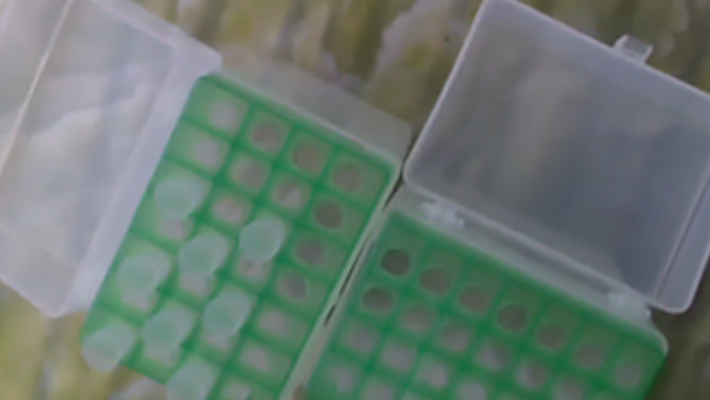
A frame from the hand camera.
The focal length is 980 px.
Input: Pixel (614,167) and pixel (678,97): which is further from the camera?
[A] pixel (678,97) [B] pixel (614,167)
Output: B
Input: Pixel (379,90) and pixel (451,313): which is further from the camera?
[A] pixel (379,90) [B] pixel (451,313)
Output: A
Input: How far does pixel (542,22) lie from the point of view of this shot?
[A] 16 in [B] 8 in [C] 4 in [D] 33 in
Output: A
